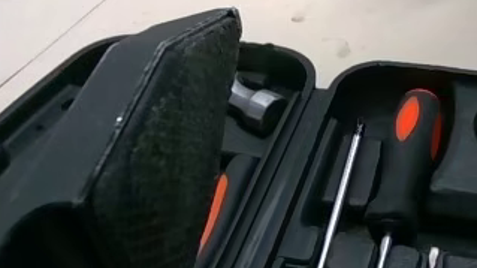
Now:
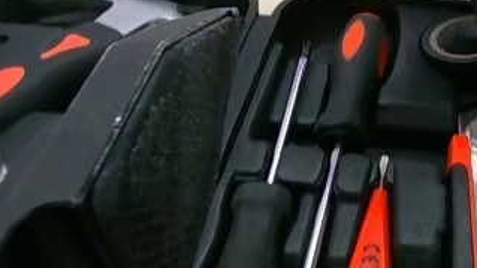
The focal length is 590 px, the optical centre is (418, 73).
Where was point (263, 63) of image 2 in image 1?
[317, 142]
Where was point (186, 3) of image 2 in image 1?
[245, 70]
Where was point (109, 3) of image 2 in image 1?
hidden
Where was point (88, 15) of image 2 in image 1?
hidden
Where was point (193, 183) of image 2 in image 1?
on the gripper
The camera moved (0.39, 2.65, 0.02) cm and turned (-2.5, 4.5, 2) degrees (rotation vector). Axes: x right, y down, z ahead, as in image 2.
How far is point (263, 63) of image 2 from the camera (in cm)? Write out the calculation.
In image 1: (317, 142)
Lens distortion: small
Without the rotation = (317, 142) rotated by (2.5, -4.5, -2) degrees = (271, 121)
Disparity in y = 121 - 63 = 58 px
Pixels from centre = 121 - 73 = 48 px
Depth = (focal length * move down - pixels from centre * move ahead) / disparity = (590 * 2.65 - 48 * 0.02) / 58 = (1563.5 - 0.96) / 58 = 1562.54 / 58 = 26.9 cm
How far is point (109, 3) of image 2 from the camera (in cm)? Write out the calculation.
In image 1: hidden, so can't triangulate
Depth by eye ~ 29.8 cm
